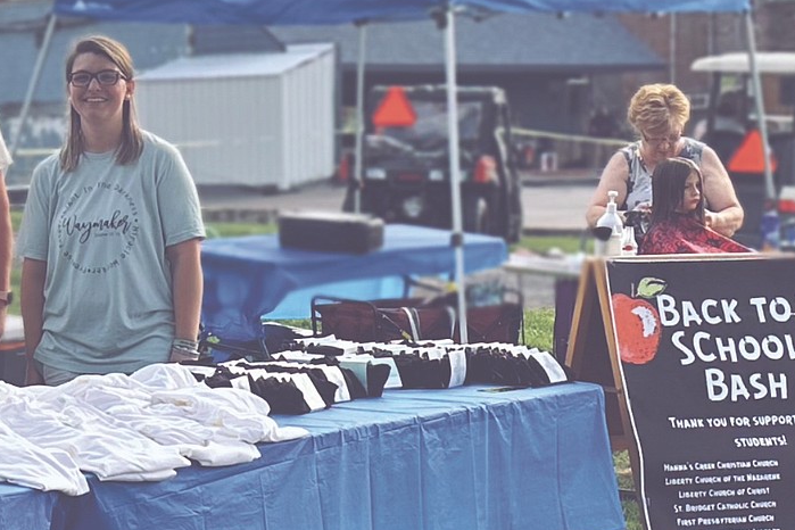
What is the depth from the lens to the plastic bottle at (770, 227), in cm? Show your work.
Edges: (770, 199), (770, 250)
True size across the view ≈ 28.1 cm
Size in the image = 250 - 199 = 51 px
Focal length ≈ 1600 px
Distance = focal length * true size / size in the image = 1600 * 28.1 / 51 = 881.6 cm
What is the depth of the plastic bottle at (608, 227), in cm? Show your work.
Edges: (611, 190), (607, 256)
True size across the view ≈ 15.8 cm
Size in the image = sqrt((611 - 607)^2 + (256 - 190)^2) = 66 px
Distance = focal length * true size / size in the image = 1600 * 15.8 / 66 = 383.0 cm
